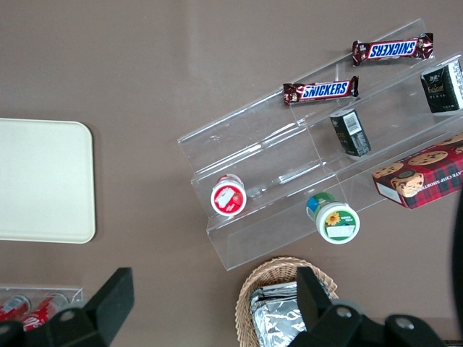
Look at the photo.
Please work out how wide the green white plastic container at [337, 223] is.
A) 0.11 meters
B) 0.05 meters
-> B)
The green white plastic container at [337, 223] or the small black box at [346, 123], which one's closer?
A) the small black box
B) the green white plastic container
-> B)
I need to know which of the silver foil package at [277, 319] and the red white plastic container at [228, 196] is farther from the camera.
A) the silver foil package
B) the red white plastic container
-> A)
